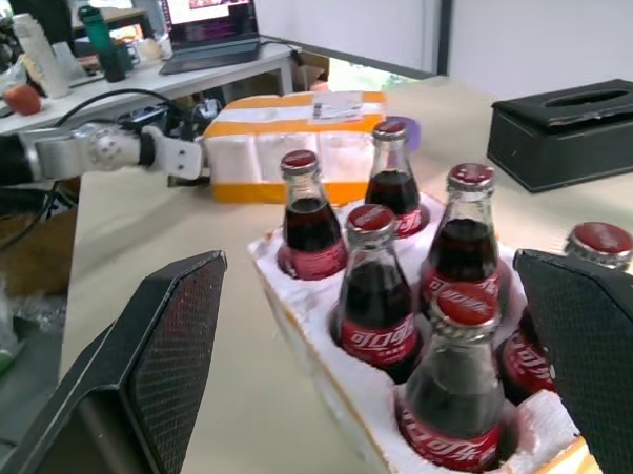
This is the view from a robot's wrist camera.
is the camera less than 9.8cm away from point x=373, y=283 no
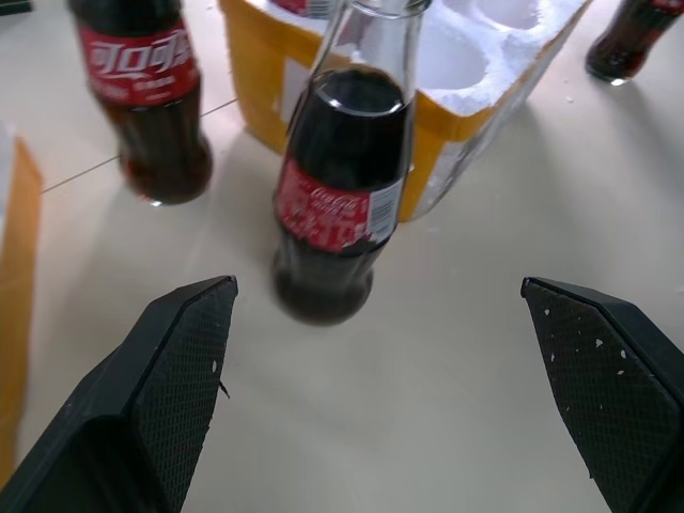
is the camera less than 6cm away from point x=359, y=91 no
